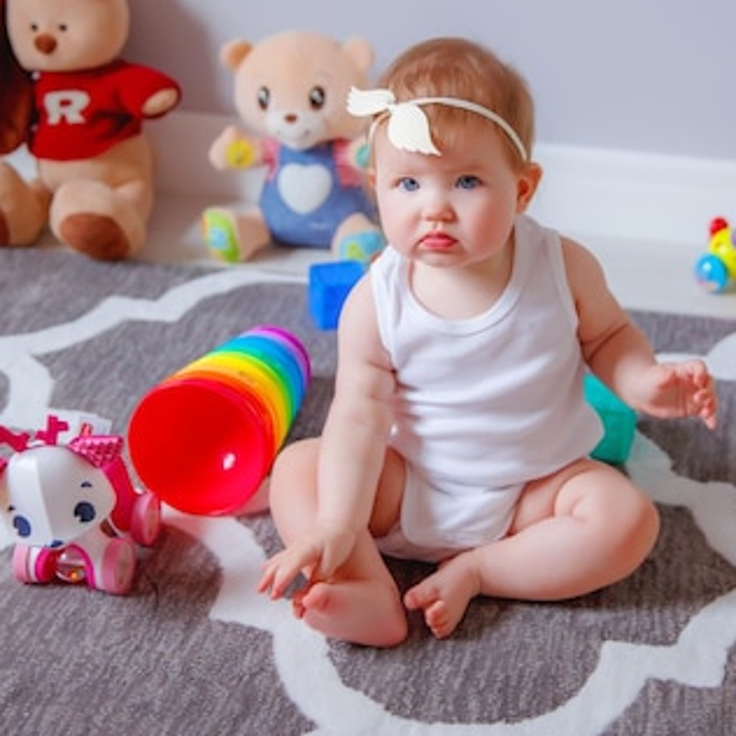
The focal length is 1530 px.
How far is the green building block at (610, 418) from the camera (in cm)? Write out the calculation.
Endpoints: (601, 381), (610, 465)
True span ≈ 8.3 cm
Span in the image = √((610 − 601)² + (465 − 381)²) = 84 px
Depth = focal length × true span ÷ span in the image = 1530 × 8.3 ÷ 84 = 151.2 cm
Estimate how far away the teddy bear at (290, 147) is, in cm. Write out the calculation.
Endpoints: (291, 31), (291, 246)
True span ≈ 27.5 cm
Span in the image = 246 − 31 = 215 px
Depth = focal length × true span ÷ span in the image = 1530 × 27.5 ÷ 215 = 195.7 cm
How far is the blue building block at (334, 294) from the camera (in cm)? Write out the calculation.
Endpoints: (356, 259), (320, 330)
True span ≈ 9.1 cm
Span in the image = √((356 − 320)² + (330 − 259)²) = 80 px
Depth = focal length × true span ÷ span in the image = 1530 × 9.1 ÷ 80 = 174.0 cm
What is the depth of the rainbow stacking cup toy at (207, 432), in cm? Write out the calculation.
Endpoints: (271, 325), (176, 511)
True span ≈ 19.5 cm
Span in the image = √((271 − 176)² + (511 − 325)²) = 209 px
Depth = focal length × true span ÷ span in the image = 1530 × 19.5 ÷ 209 = 142.8 cm
